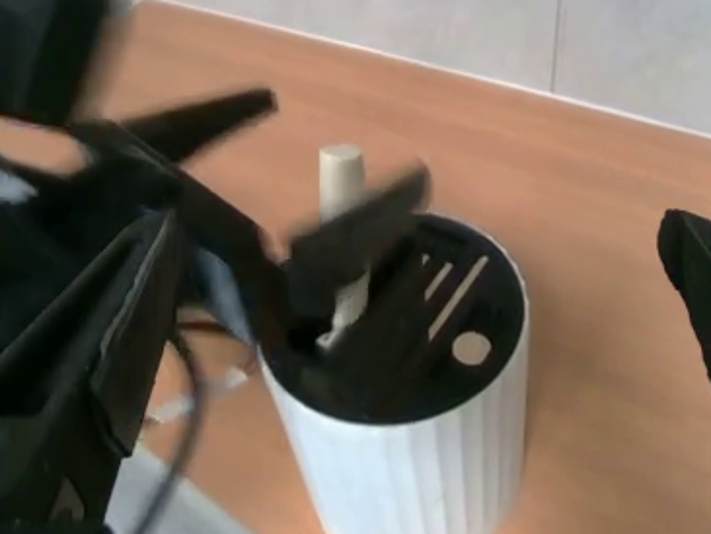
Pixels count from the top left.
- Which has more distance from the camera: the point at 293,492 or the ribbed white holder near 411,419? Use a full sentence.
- Depth comparison of the ribbed white holder near 411,419 and the point at 293,492: the farther is the point at 293,492.
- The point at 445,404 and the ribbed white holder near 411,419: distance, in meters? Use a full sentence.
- The distance from the point at 445,404 to the ribbed white holder near 411,419 is 0.017 meters.
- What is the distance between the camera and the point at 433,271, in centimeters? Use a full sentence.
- The camera is separated from the point at 433,271 by 35.3 centimeters.
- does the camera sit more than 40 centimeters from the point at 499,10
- Yes
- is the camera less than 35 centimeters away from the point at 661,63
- No
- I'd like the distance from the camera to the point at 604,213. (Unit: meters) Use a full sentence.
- The point at 604,213 has a depth from the camera of 0.626 meters.
